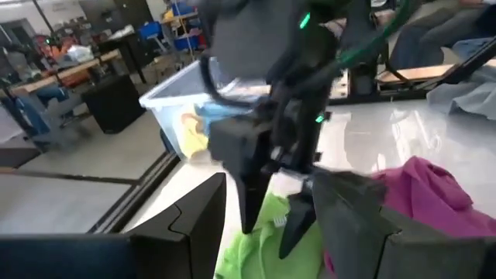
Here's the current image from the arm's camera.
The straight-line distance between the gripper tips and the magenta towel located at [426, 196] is 19.3 centimetres.
